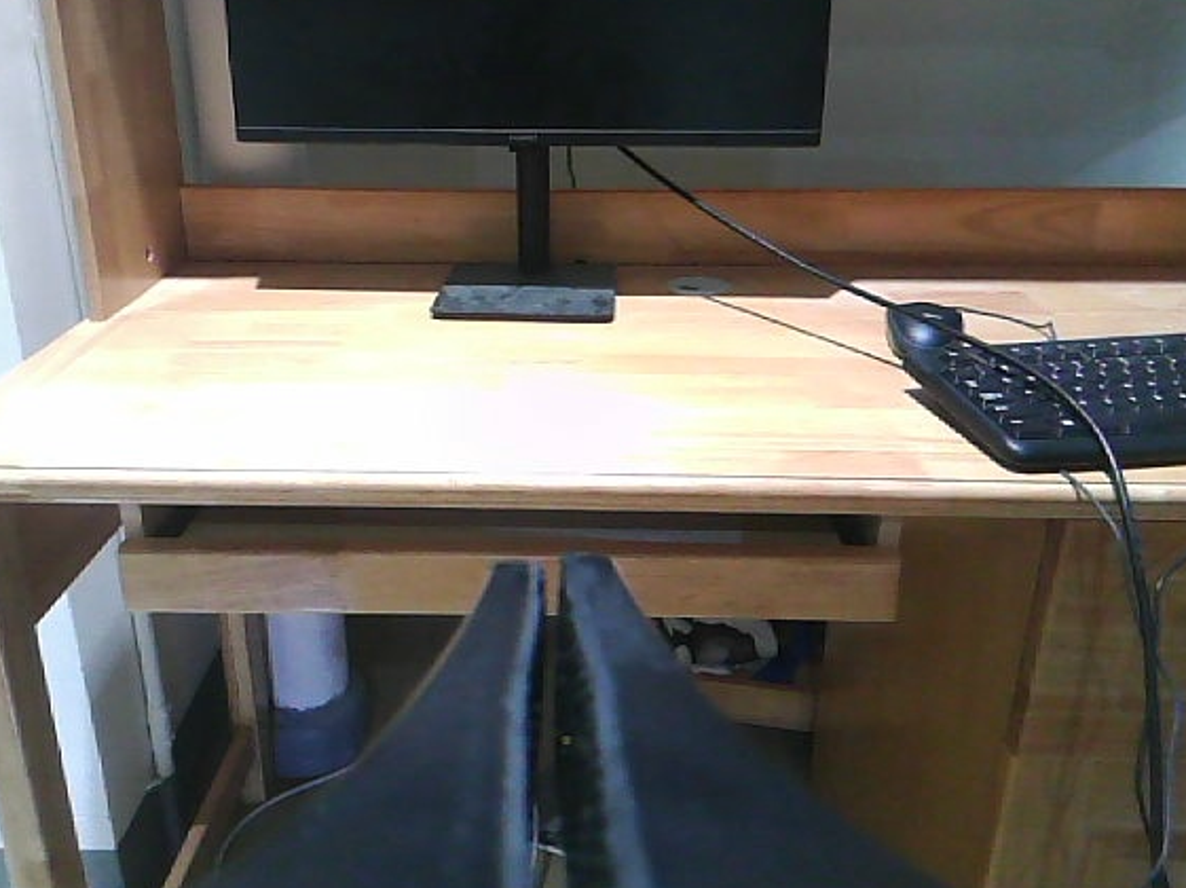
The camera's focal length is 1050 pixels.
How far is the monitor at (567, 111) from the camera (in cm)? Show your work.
Actual size ≈ 53.7 cm
Edges: (233, 111), (823, 111)
Size in pixels = 823 - 233 = 590 px
Depth = focal length · actual size / size in pixels = 1050 · 53.7 / 590 = 95.6 cm
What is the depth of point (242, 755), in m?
1.35
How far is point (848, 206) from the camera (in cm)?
113.0
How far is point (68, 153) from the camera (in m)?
0.90
